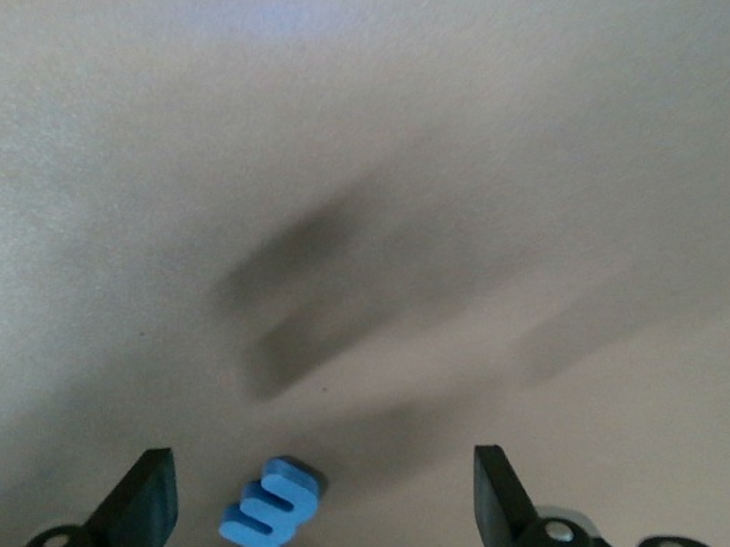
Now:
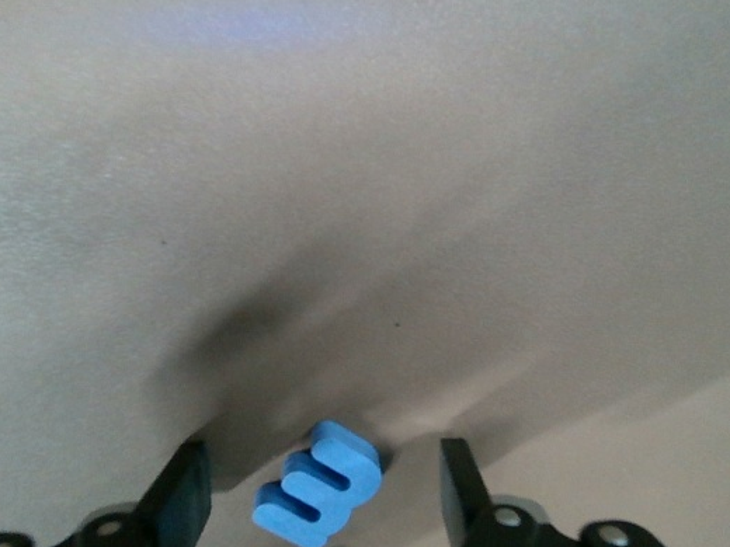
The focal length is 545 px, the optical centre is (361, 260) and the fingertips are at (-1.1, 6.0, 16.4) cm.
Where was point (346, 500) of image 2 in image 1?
[291, 518]
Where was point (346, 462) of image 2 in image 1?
[290, 492]
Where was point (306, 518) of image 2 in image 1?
[261, 531]
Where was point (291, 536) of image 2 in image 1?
[249, 545]
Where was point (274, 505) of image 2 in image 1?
[234, 522]
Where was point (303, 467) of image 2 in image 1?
[256, 495]
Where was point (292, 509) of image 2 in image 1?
[249, 525]
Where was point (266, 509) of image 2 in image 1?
[228, 525]
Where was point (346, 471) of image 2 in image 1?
[290, 499]
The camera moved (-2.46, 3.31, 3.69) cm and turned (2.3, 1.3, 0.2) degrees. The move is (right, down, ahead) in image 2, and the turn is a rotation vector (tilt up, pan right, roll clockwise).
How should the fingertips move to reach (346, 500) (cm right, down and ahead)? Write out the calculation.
Same point in image 1: (291, 518)
Lens distortion: small
Without the rotation = (291, 518) rotated by (-2.3, -1.3, -0.2) degrees = (278, 546)
Shift in x = 278 - 346 = -68 px
Pixels from centre = 278 - 361 = -83 px
Depth = (focal length · move right - pixels from centre · move ahead) / shift = (545 · (-2.46) - (-83) · 3.69) / (-68) = (-1340.7 - (-306.27)) / (-68) = -1034.43 / (-68) = 15.2 cm
Right of the camera = (x - centre x) · depth / focal length = (346 - 361) · 15.2 / 545 = -0.4 cm
Down from the camera = (y - centre y) · depth / focal length = (500 - 260) · 15.2 / 545 = 6.7 cm
From the fingertips = (right, down, depth) - fingertips = (-0.4, 6.7, 15.2) - (-1.1, 6.0, 16.4) = (0.7, 0.7, -1.2) cm
Between the fingers? yes
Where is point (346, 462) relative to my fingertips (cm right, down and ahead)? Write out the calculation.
Same point in image 1: (290, 492)
Lens distortion: small
Without the rotation = (290, 492) rotated by (-2.3, -1.3, -0.2) degrees = (277, 519)
Shift in x = 277 - 346 = -69 px
Pixels from centre = 277 - 361 = -84 px
Depth = (focal length · move right - pixels from centre · move ahead) / shift = (545 · (-2.46) - (-84) · 3.69) / (-69) = (-1340.7 - (-309.96)) / (-69) = -1030.74 / (-69) = 14.9 cm
Right of the camera = (x - centre x) · depth / focal length = (346 - 361) · 14.9 / 545 = -0.4 cm
Down from the camera = (y - centre y) · depth / focal length = (462 - 260) · 14.9 / 545 = 5.5 cm
From the fingertips = (right, down, depth) - fingertips = (-0.4, 5.5, 14.9) - (-1.1, 6.0, 16.4) = (0.7, -0.5, -1.5) cm
Between the fingers? yes
